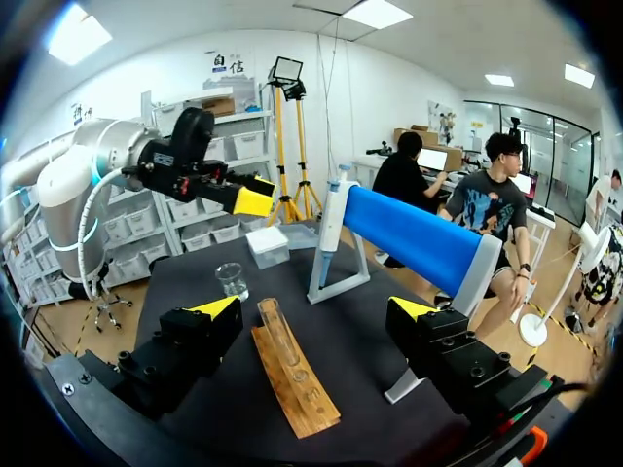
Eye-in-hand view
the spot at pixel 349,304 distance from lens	437 mm.
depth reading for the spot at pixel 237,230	1968 mm.
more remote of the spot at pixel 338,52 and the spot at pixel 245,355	The spot at pixel 338,52.
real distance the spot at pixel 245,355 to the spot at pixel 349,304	252 mm.
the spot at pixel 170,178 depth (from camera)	195 mm.
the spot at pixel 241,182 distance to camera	285 mm.
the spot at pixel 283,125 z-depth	2184 mm.
